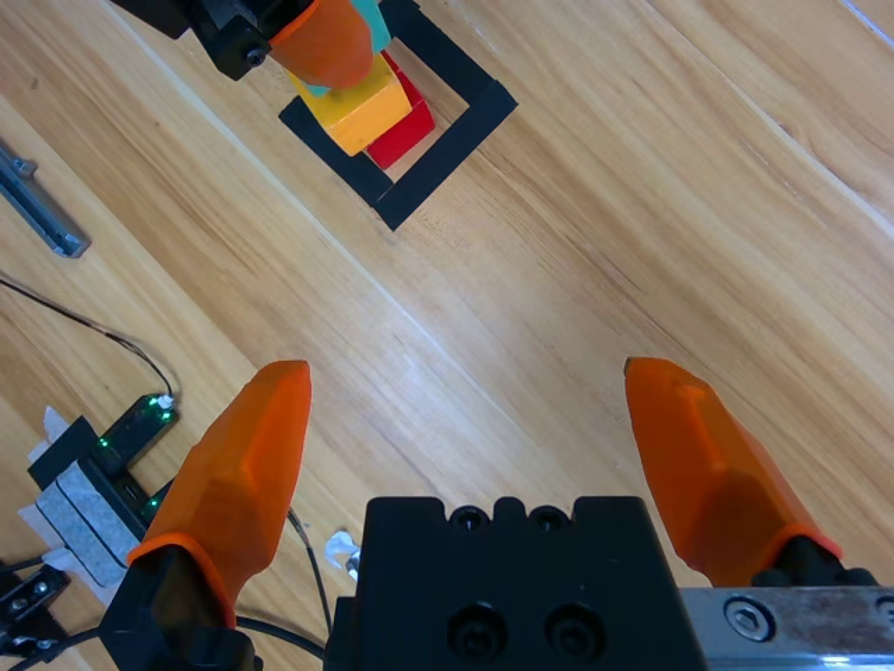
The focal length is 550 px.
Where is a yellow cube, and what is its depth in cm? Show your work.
Pixel: (355, 115)
Endpoints: (317, 118), (389, 67)
Apparent span = sqrt((389 - 317)^2 + (118 - 67)^2) = 88 px
Real span: about 3.9 cm
Depth = focal length * real span / apparent span = 550 * 3.9 / 88 = 24.4 cm
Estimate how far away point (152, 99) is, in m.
0.34
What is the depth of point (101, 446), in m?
0.34
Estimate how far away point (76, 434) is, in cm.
35.4
